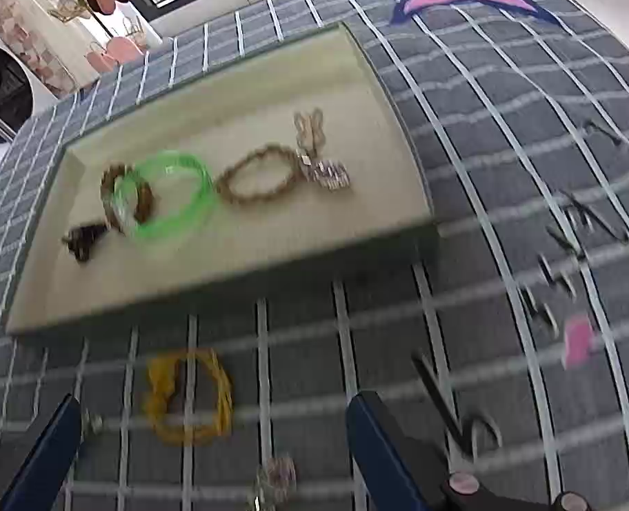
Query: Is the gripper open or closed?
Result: It's open
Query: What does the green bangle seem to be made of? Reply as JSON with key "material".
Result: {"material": "plastic"}
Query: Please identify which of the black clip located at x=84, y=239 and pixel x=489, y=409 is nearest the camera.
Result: pixel x=489, y=409
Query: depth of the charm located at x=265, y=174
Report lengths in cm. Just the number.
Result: 27.7
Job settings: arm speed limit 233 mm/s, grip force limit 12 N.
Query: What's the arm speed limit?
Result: 233 mm/s
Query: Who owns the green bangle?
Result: The photo can't tell me who owns it.
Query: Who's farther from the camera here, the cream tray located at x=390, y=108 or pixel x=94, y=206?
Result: pixel x=94, y=206
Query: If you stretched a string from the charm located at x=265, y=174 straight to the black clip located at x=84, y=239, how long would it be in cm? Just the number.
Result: 14.7
